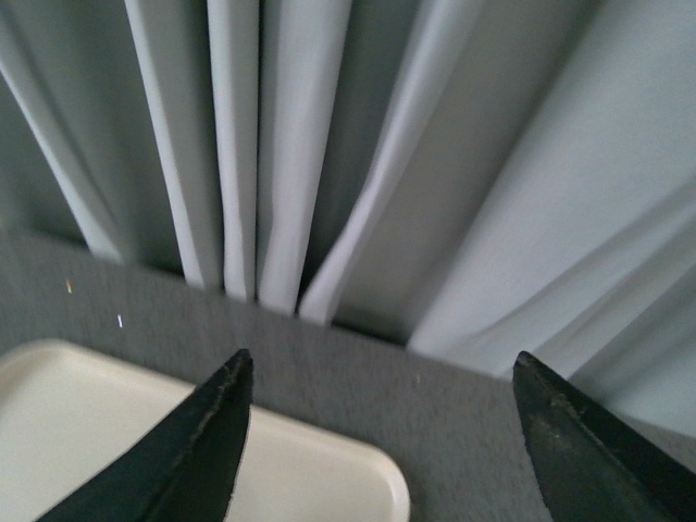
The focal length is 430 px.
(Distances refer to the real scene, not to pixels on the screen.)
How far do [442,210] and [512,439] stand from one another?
20.1cm

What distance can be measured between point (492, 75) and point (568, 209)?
0.079 m

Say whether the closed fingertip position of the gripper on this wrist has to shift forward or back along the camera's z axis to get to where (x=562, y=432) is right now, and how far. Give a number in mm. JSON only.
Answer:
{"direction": "back", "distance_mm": 21}

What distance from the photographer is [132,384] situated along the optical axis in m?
0.336

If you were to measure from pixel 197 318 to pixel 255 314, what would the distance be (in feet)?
0.168

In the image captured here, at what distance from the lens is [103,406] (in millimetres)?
322

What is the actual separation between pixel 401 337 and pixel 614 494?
1.125 feet

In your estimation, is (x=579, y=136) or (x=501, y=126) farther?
(x=501, y=126)

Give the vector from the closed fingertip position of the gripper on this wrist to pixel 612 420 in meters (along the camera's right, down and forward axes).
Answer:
(0.038, 0.004, -0.026)

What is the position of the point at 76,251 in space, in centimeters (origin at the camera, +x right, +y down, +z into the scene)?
(-27.0, -1.4, 42.6)

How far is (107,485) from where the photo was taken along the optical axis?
0.060 m

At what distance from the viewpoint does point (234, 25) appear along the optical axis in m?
0.209

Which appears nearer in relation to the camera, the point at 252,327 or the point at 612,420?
the point at 612,420

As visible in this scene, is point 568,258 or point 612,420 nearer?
point 612,420

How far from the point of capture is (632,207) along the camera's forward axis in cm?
20.4

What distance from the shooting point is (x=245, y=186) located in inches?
11.30

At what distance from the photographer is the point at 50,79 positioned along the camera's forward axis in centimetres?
27.8

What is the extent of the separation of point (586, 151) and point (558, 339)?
6.30 inches

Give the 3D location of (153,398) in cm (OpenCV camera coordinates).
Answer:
(-14.9, 10.2, 33.1)

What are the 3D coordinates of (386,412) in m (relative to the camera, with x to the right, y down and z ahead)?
(0.031, 0.120, 0.353)

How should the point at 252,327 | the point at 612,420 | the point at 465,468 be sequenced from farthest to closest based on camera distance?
1. the point at 252,327
2. the point at 465,468
3. the point at 612,420

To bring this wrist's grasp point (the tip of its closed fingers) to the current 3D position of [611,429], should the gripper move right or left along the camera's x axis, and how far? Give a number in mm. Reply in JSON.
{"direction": "right", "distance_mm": 37}

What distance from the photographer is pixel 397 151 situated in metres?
0.236

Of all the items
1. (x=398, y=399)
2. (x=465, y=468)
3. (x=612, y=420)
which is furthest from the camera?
(x=398, y=399)

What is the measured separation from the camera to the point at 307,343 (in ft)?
1.278

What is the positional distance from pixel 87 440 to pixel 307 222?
8.64 inches

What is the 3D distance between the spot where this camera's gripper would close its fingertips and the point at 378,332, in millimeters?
313
